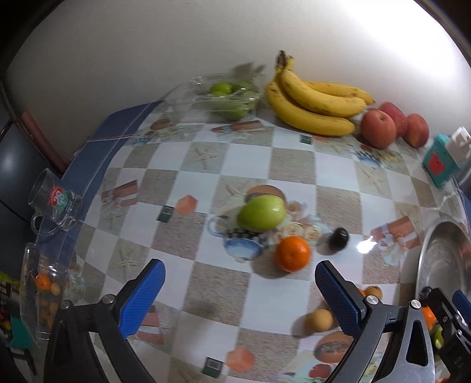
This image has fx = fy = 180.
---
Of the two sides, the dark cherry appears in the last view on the right.
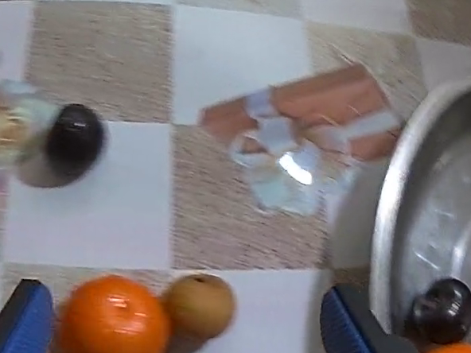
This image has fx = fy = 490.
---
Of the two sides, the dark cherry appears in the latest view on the left.
